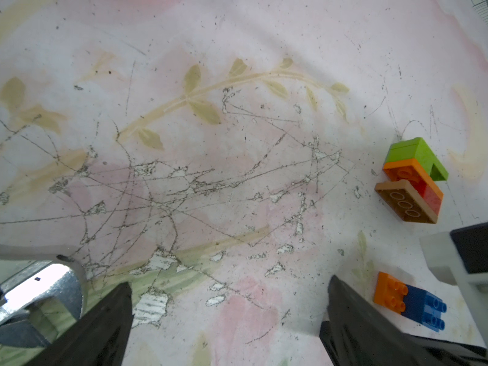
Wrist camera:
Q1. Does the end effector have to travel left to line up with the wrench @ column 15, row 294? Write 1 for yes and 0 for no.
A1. 1

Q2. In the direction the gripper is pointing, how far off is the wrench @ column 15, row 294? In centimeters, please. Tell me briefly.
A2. 0.7 centimetres.

